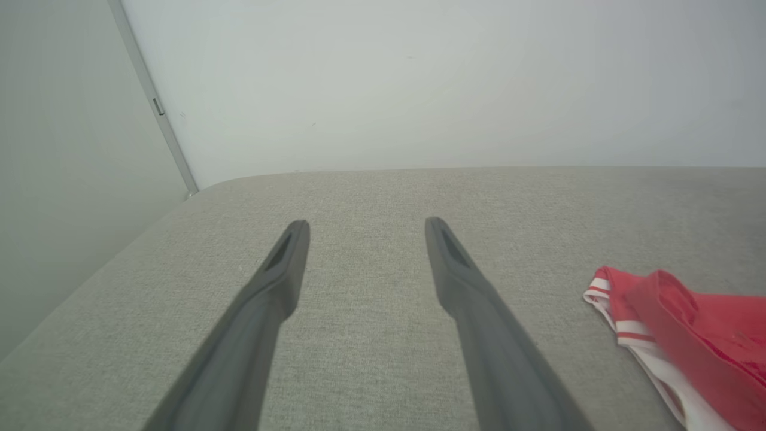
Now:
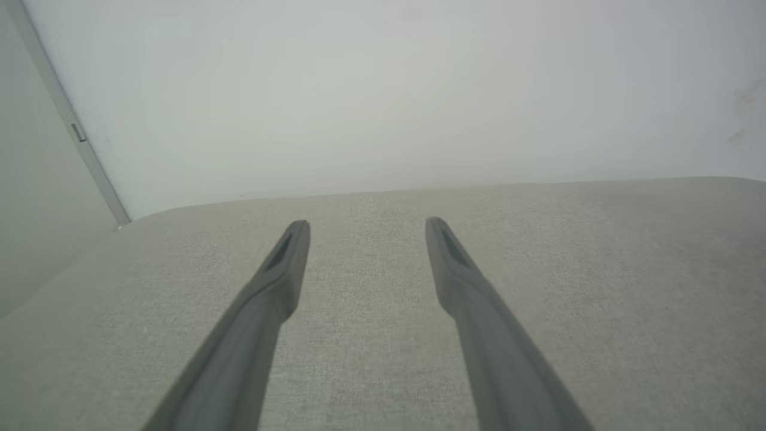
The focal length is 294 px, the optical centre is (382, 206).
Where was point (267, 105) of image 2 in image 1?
[327, 84]
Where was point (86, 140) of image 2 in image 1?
[164, 114]
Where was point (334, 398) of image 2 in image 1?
[409, 328]
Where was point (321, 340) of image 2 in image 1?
[393, 284]
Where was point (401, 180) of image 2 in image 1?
[450, 161]
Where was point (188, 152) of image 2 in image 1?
[253, 128]
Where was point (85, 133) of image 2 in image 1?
[164, 108]
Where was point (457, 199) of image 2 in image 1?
[511, 176]
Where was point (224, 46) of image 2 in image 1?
[291, 27]
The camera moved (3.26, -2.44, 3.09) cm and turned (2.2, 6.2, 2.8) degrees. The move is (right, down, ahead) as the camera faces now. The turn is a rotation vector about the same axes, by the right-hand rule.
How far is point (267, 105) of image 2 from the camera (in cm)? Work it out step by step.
Match in image 1: (327, 84)
Lens distortion: small
Corrected for the turn = (327, 84) rotated by (-2.2, -6.2, -2.8) degrees = (289, 98)
Disparity in x = 289 − 267 = 22 px
Pixels from centre = 289 − 382 = -93 px
Depth = (focal length × move right − pixels from centre × move ahead) ÷ disparity = (294 × 3.26 − (-93) × 3.09) ÷ 22 = (958.44 − (-287.37)) ÷ 22 = 1245.81 ÷ 22 = 56.6 cm
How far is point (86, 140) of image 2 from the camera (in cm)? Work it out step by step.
Match in image 1: (164, 114)
Lens distortion: too large to triangulate
Estimated depth ≈ 58.2 cm
